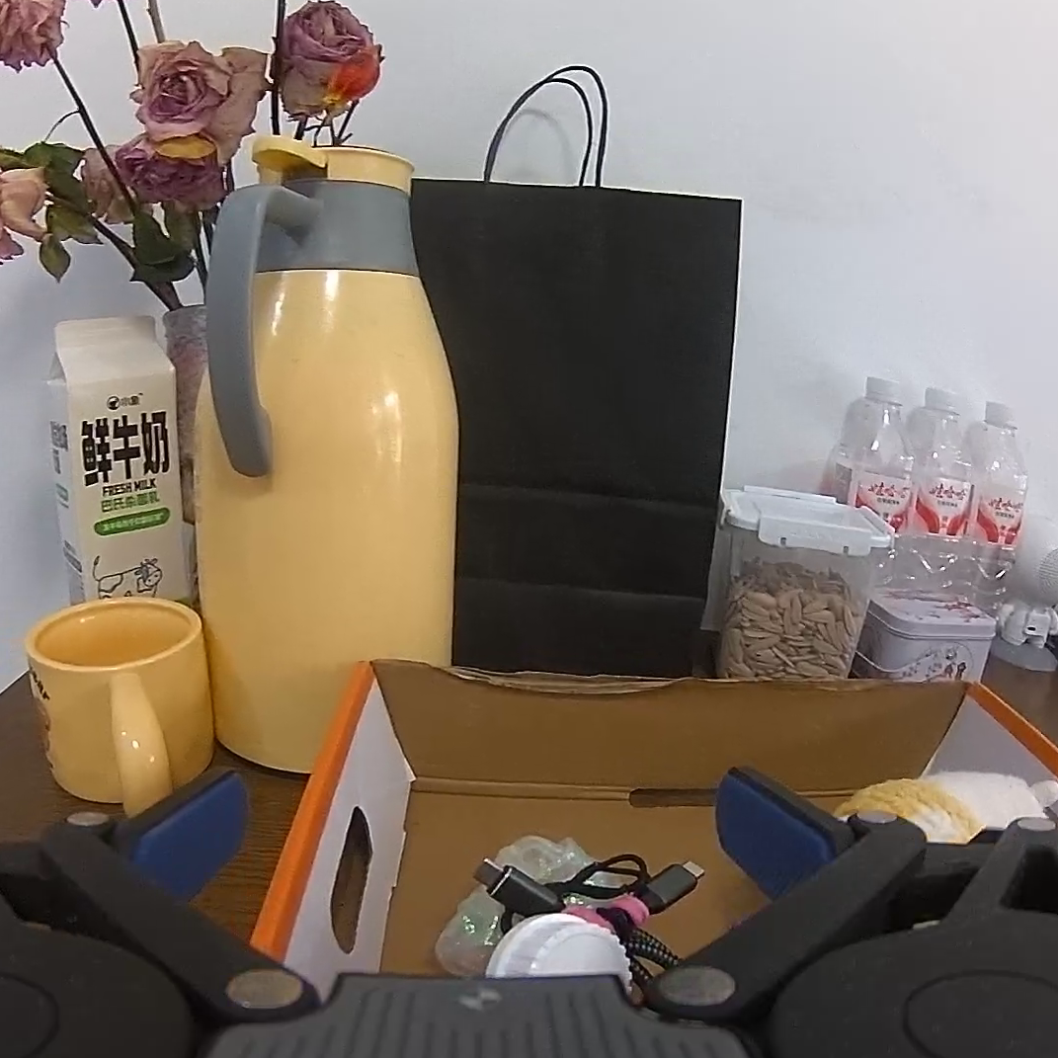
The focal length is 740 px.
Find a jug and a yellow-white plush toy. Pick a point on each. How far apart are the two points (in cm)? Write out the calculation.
Jug: at (326, 402), depth ≈ 31.4 cm
Yellow-white plush toy: at (957, 803), depth ≈ 21.2 cm
Offset across the image ≈ 28.3 cm
Depth offset = 31.4 − 21.2 = 10.2 cm
Distance = √(offset across the image² + depth offset²) = √(28.3² + 10.2²) = 30.1 cm
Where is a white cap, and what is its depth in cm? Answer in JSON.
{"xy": [550, 941], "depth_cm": 17.5}
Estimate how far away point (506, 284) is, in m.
0.436
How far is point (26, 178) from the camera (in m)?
0.316
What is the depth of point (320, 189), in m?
0.301
